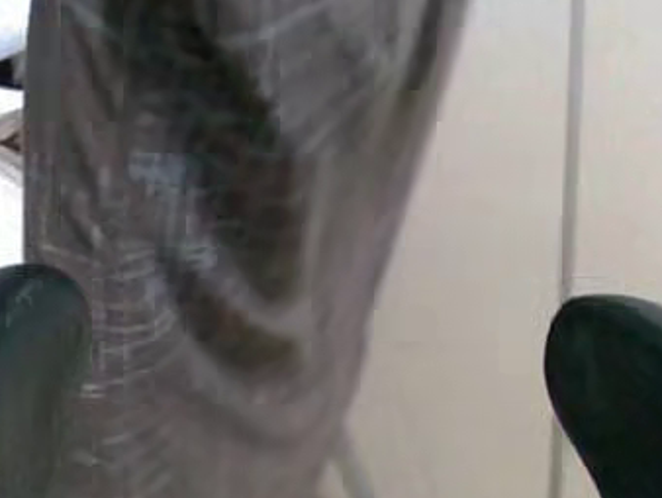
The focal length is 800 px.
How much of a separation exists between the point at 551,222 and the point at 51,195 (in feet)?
1.670

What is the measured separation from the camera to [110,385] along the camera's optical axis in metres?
0.236

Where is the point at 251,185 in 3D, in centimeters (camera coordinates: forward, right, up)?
(20.6, -2.1, 1.6)

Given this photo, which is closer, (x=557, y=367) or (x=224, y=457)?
(x=557, y=367)

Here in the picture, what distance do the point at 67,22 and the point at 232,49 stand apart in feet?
0.126

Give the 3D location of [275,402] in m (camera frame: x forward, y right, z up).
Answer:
(0.336, -0.024, -0.065)

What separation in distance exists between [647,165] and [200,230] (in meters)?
0.477

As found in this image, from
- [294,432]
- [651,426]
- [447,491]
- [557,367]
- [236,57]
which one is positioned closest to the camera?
[651,426]

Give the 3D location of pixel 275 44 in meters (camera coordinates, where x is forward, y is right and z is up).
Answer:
(0.175, -0.012, 0.045)

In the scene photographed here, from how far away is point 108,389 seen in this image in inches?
9.30

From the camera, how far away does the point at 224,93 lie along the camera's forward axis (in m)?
0.177

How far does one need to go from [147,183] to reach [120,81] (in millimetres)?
29

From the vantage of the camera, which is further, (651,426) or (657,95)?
(657,95)

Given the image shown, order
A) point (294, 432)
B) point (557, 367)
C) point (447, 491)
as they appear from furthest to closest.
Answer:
1. point (447, 491)
2. point (294, 432)
3. point (557, 367)

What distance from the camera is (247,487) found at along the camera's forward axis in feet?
1.168

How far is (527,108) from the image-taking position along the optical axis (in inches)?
23.76

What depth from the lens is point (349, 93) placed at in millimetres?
219

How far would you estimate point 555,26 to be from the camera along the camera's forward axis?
1.869 feet

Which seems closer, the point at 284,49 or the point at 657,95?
the point at 284,49

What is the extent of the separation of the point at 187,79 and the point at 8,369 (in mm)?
111

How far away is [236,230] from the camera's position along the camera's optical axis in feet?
0.721

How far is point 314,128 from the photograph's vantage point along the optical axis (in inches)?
8.18
